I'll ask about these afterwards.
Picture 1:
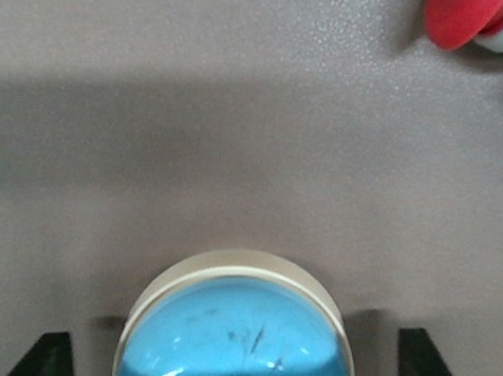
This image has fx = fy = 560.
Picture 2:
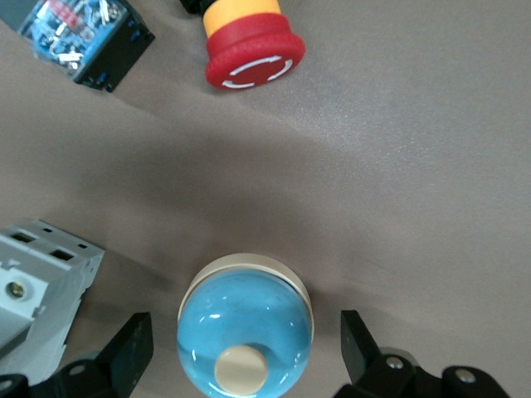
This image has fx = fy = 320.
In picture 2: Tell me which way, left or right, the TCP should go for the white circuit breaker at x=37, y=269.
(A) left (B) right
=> A
